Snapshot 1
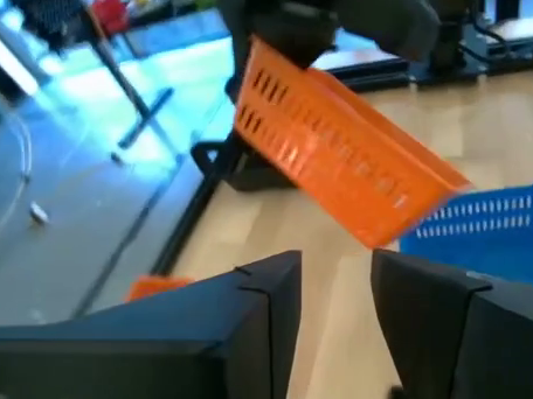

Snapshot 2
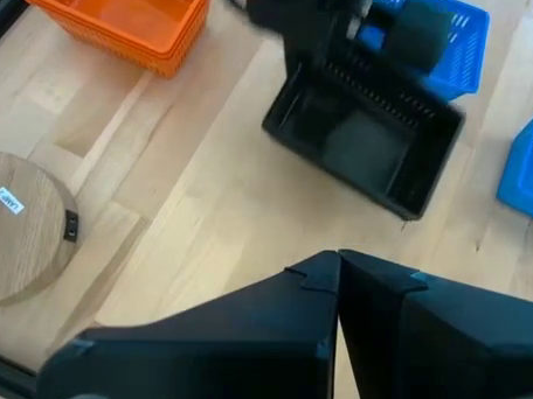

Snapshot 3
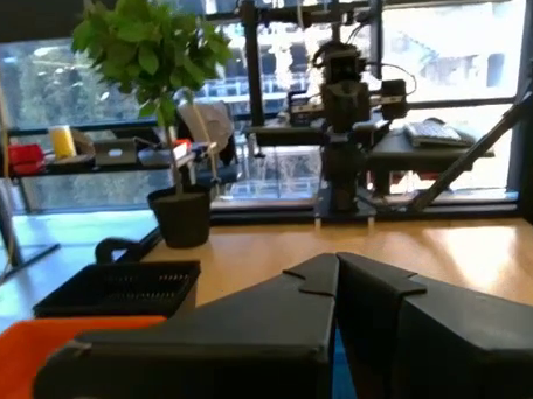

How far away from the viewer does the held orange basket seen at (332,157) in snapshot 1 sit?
0.8 feet
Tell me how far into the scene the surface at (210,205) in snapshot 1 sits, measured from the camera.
2.1 feet
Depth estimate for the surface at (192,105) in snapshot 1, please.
9.2 feet
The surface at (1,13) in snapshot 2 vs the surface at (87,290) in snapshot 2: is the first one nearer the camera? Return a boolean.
False
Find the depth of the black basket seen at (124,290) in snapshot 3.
1.8 feet
